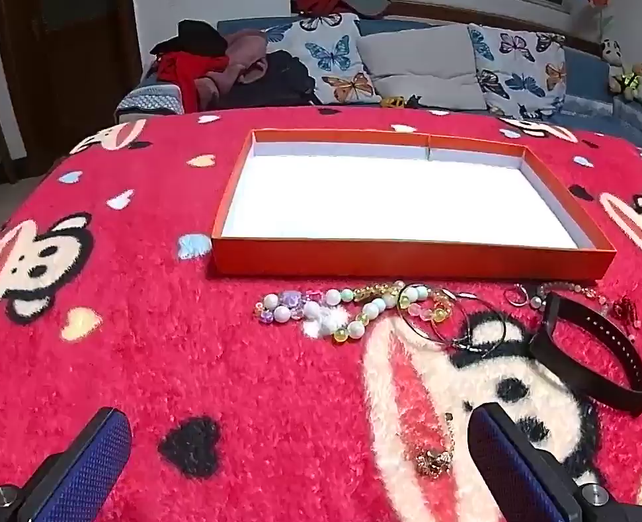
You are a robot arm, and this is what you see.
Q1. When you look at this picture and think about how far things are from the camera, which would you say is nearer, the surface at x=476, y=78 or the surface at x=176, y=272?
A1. The surface at x=176, y=272

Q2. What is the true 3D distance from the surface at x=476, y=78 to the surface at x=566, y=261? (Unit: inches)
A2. 72 inches

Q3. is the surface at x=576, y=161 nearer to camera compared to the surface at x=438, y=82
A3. Yep

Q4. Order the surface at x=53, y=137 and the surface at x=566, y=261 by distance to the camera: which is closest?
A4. The surface at x=566, y=261

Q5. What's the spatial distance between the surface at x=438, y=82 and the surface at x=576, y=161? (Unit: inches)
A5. 57 inches

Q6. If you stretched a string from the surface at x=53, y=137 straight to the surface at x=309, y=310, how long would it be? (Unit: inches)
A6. 102 inches

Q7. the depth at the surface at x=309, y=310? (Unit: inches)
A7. 10 inches

